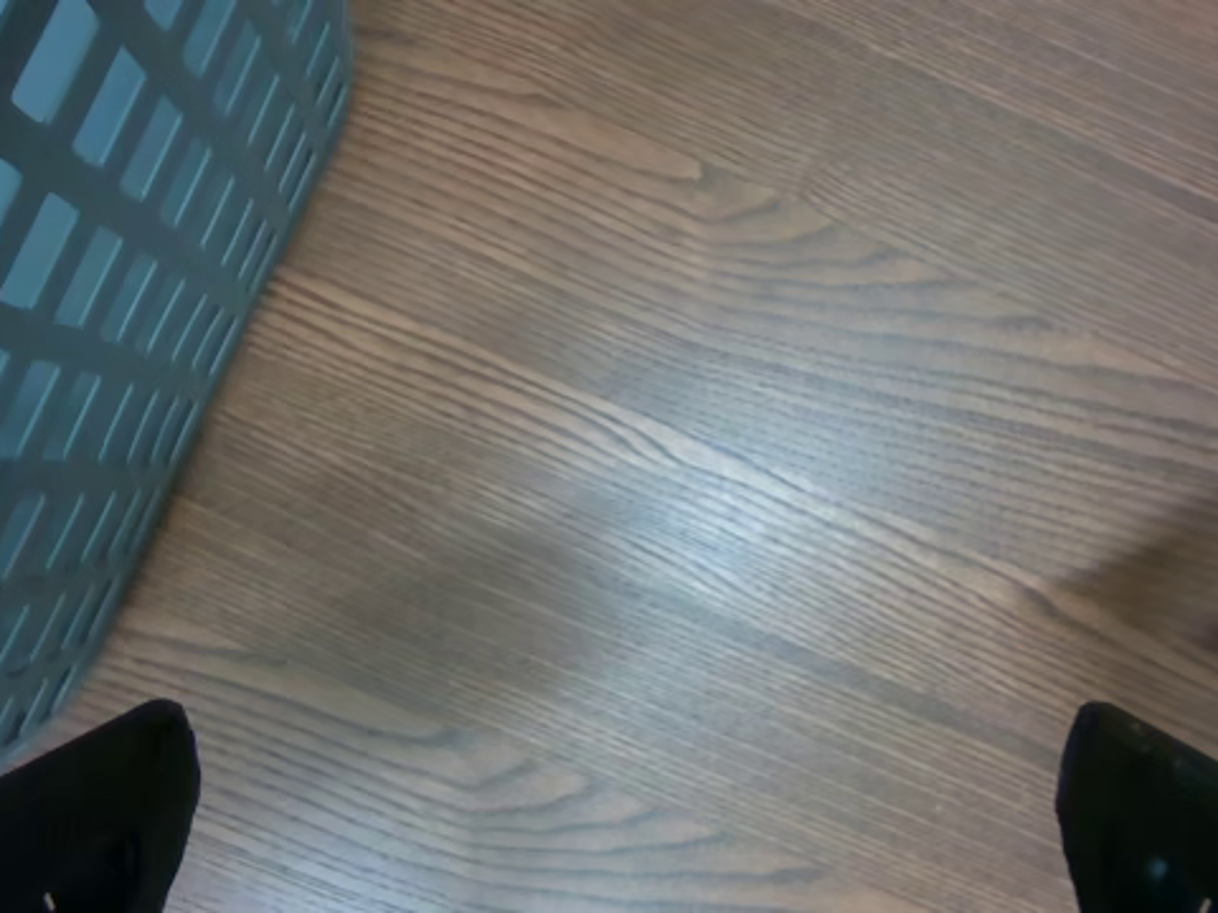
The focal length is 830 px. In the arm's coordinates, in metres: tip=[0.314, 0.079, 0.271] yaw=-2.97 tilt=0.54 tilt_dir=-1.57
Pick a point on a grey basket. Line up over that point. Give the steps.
Grey basket: at (67, 150)
Going straight down, the gripper lands at: (548, 580)
Gap right in the picture ≈ -0.114 m
Gap up in the picture ≈ 0.106 m
Picture right, in the arm's axes = (cos(yaw), sin(yaw)) = (cos(-2.97), sin(-2.97)) = (-0.985, -0.171)
Picture up, in the arm's axes = (-sin(yaw), cos(yaw)) = (0.171, -0.985)
Move = gap right · picture right + gap up · picture up = -0.114 · (-0.985, -0.171) + 0.106 · (0.171, -0.985) = (0.130, -0.085) m
New position = tip + move = (0.314, 0.079) + (0.130, -0.085) = (0.444, -0.006) m
Distance to move = √(0.130² + (-0.085)²) = 0.155 m
Lined up before moving (within 0.02 m)? 0.155 ≥ 0.02, so no
